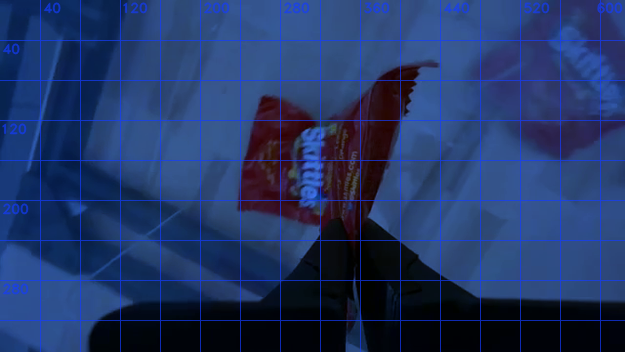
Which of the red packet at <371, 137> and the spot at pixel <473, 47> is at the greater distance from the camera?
The farther one is the spot at pixel <473, 47>.
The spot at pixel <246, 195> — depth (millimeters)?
Its depth is about 217 millimeters.
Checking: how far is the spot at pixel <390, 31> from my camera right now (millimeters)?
194 millimeters.
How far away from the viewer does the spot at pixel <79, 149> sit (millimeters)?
About 234 millimeters.
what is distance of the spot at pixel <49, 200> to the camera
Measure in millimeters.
Somewhere near 225 millimeters.
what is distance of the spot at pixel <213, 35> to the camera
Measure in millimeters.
Depth: 209 millimeters.
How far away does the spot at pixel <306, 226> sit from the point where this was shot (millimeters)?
It's about 226 millimeters away.
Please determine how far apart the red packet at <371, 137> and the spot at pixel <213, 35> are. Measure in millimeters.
Around 167 millimeters, point to point.
